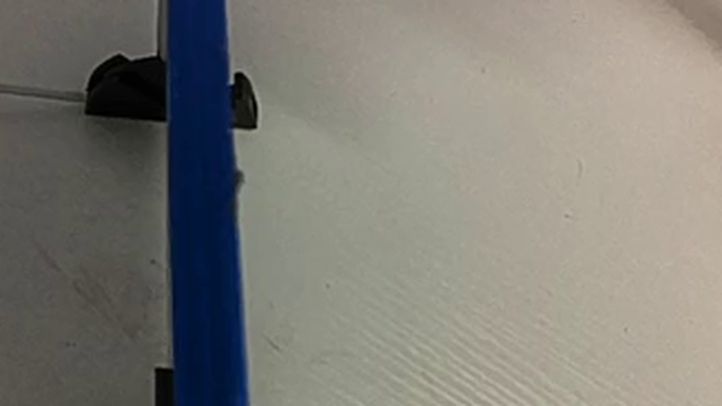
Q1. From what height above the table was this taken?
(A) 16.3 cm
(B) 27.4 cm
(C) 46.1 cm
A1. B

